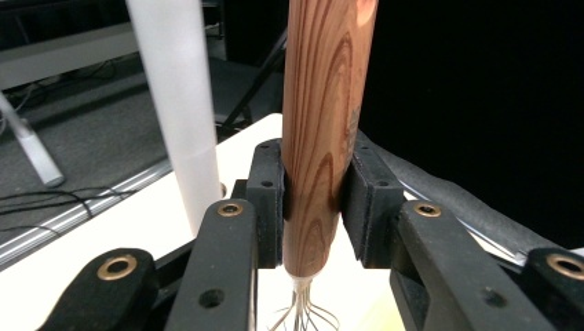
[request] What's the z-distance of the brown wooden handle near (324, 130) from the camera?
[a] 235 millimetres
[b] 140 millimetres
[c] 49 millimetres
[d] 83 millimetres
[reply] d
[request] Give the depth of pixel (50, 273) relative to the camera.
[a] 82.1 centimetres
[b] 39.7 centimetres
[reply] b
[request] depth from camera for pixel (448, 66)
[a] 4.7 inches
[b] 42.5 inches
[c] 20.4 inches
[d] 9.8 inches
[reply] b
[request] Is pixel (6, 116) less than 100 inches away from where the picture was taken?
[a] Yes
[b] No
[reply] a
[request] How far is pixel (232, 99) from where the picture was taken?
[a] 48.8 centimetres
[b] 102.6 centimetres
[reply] b
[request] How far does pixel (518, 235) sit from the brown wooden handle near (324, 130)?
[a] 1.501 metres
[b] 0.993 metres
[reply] a
